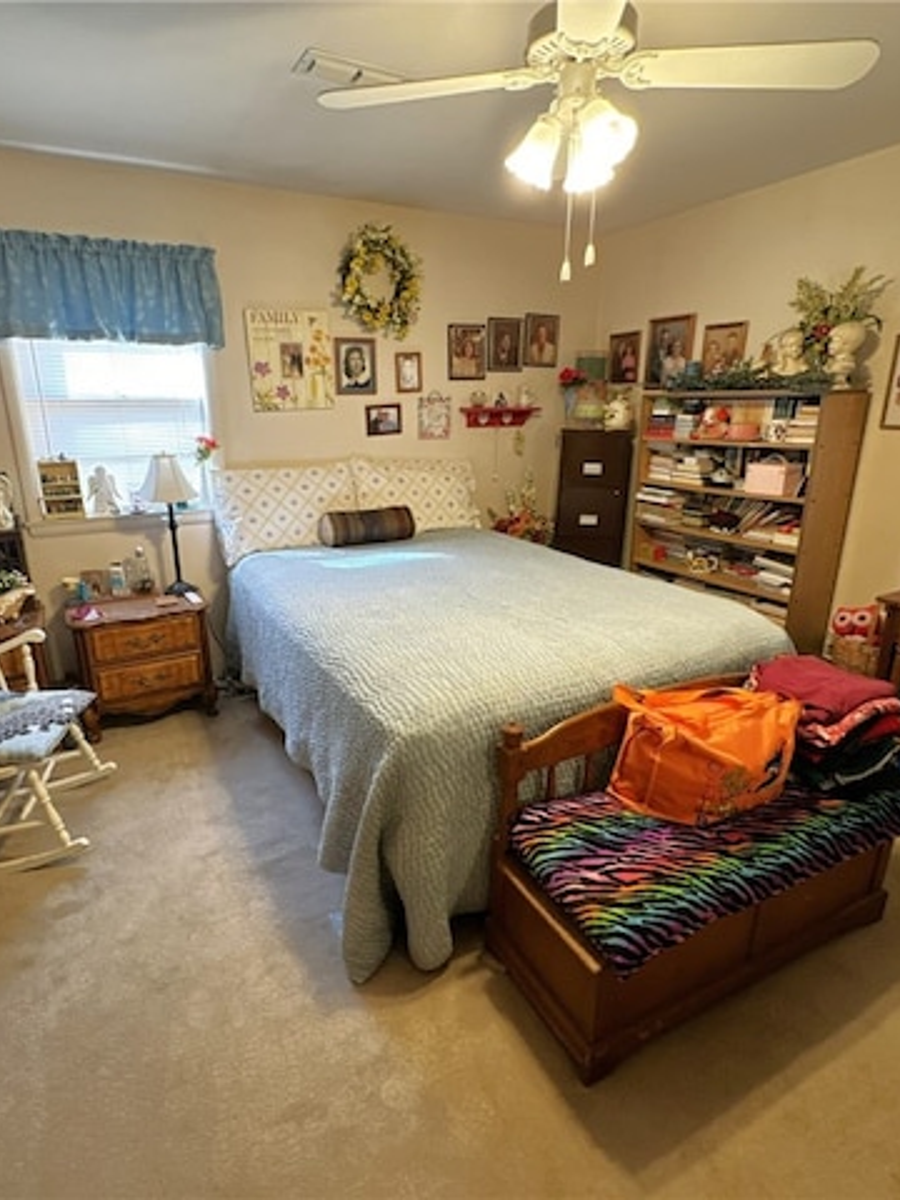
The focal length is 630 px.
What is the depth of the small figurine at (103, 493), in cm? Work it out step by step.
Edges: (101, 464), (108, 516)
True size ≈ 25.7 cm
Size in pixels = sqrt((108 - 101)^2 + (516 - 464)^2) = 52 px
Depth = focal length * true size / size in pixels = 630 * 25.7 / 52 = 311.4 cm
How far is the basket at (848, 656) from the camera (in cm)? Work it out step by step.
Edges: (826, 645), (877, 659)
True size ≈ 23.2 cm
Size in pixels = sqrt((877 - 826)^2 + (659 - 645)^2) = 53 px
Depth = focal length * true size / size in pixels = 630 * 23.2 / 53 = 275.8 cm
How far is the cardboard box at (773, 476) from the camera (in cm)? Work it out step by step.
Edges: (744, 476), (802, 482)
True size ≈ 28.9 cm
Size in pixels = sqrt((802 - 744)^2 + (482 - 476)^2) = 58 px
Depth = focal length * true size / size in pixels = 630 * 28.9 / 58 = 313.9 cm
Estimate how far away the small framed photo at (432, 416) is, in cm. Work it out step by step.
Edges: (434, 391), (434, 440)
True size ≈ 30.1 cm
Size in pixels = 440 - 391 = 49 px
Depth = focal length * true size / size in pixels = 630 * 30.1 / 49 = 387.0 cm
